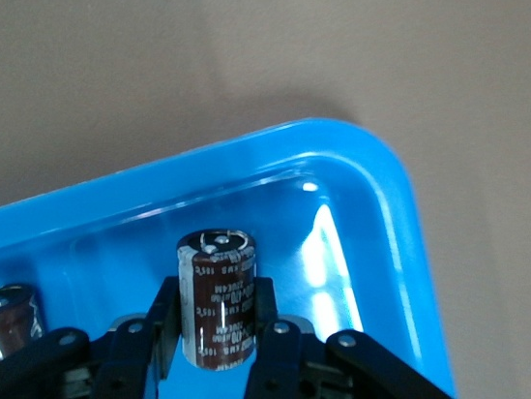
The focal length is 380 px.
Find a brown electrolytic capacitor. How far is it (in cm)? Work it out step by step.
Position in the image: (216, 296)
Endpoints: (215, 228), (221, 370)
Span in the image = √((221 - 215)² + (370 - 228)²) = 142 px
Physical span ≈ 5.2 cm
Depth = focal length · physical span / span in the image = 380 · 5.2 / 142 = 13.9 cm
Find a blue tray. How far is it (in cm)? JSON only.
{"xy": [384, 162], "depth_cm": 12.7}
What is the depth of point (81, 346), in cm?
10.8
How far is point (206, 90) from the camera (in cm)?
15.8
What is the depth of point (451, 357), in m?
0.179
